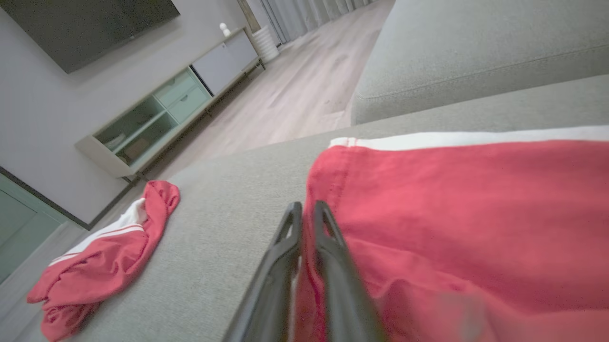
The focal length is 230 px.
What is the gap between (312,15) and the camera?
3110mm

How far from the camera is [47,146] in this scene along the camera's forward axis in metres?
1.53

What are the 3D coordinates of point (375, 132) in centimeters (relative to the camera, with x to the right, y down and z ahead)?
(8.1, -6.6, 26.9)

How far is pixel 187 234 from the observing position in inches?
11.49

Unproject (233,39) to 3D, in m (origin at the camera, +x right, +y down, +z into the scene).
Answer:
(-0.738, -1.571, 2.413)

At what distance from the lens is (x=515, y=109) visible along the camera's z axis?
0.650ft

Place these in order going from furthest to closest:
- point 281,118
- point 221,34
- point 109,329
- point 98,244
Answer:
1. point 221,34
2. point 281,118
3. point 98,244
4. point 109,329

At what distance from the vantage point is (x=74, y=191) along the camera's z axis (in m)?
1.66

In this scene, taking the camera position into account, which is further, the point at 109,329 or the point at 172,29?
the point at 172,29

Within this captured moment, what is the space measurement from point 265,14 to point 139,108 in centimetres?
241.9

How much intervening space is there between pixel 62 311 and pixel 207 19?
315.8cm

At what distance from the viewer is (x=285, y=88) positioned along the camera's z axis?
1899 mm

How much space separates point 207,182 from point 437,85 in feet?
1.31

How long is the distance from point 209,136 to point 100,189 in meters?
0.93

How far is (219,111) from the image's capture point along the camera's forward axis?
7.800ft

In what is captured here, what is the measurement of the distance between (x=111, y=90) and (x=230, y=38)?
4.004 feet

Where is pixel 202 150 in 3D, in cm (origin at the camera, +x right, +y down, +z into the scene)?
(-77.3, -29.9, 177.8)

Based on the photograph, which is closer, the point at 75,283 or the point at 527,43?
the point at 75,283

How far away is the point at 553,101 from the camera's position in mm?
184

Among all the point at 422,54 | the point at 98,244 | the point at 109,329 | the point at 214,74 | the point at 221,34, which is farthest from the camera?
the point at 221,34

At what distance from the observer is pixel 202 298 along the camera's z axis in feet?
0.67

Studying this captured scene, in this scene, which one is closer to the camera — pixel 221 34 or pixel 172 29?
pixel 172 29

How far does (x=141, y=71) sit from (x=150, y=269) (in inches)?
95.09
